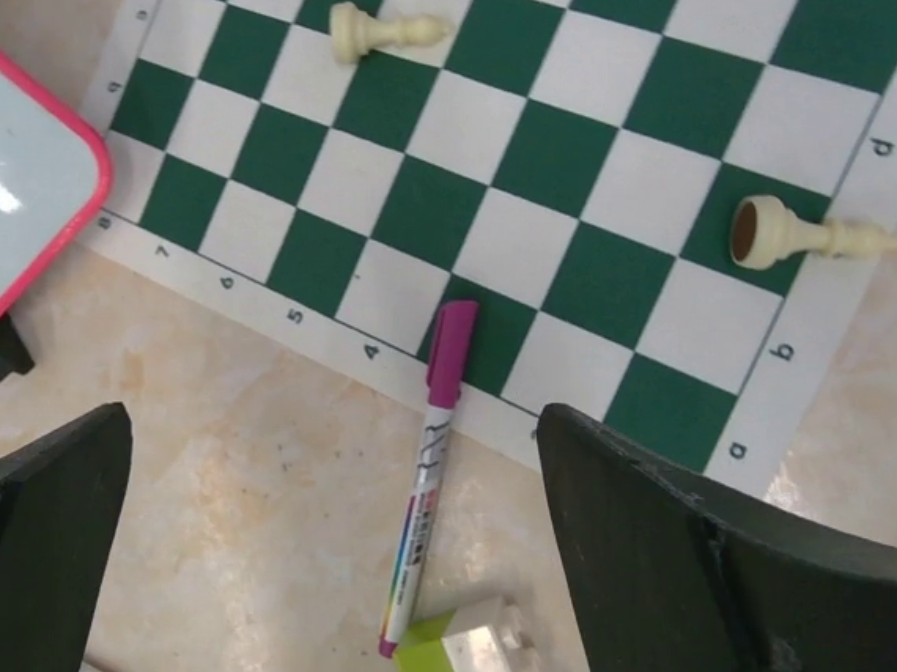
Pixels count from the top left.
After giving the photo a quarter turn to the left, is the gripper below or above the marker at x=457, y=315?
Below
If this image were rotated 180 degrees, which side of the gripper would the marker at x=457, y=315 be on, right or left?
Left
